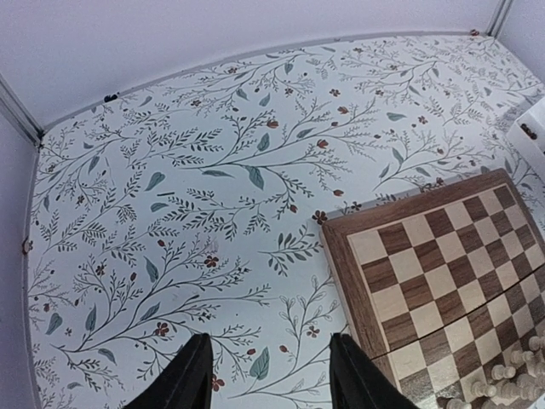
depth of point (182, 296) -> I'd estimate 28.1 centimetres.
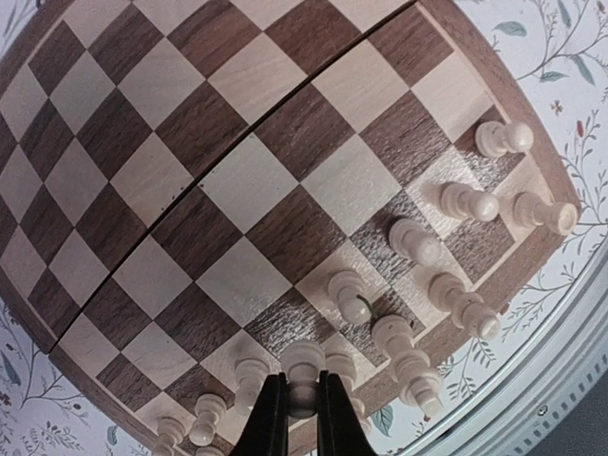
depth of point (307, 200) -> I'd estimate 12.8 centimetres.
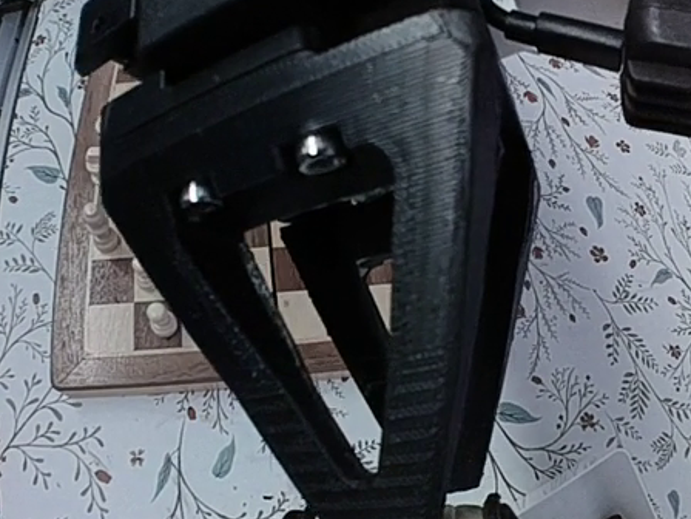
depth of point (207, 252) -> I'd estimate 8.3 centimetres.
